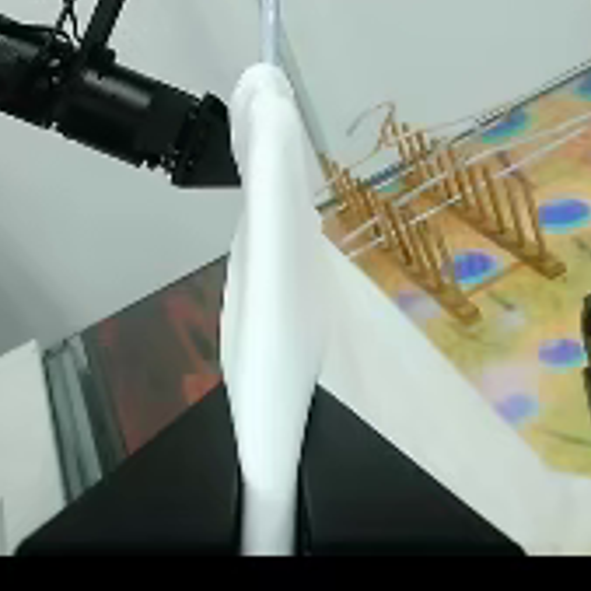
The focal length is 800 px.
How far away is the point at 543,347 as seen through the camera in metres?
0.76

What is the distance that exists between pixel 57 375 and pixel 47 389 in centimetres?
3.2

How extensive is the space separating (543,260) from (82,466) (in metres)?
0.57

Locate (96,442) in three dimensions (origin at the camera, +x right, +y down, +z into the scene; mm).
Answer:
(-238, 175, 945)

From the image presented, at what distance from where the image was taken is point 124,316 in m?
1.21

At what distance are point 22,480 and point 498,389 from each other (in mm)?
544

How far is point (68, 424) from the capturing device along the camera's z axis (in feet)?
3.27

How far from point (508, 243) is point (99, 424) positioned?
535 millimetres

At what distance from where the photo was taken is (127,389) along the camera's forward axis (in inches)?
40.20

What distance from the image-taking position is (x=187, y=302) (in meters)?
1.17

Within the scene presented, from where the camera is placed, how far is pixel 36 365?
3.752 ft

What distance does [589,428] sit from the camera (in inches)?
25.89

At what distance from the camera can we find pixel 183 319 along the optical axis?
112.7 centimetres

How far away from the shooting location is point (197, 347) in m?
1.04

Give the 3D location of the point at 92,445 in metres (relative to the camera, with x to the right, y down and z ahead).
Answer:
(-0.241, 0.179, 0.941)

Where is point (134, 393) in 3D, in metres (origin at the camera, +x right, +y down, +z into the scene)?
(-0.205, 0.125, 1.010)

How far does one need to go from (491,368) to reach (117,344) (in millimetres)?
578
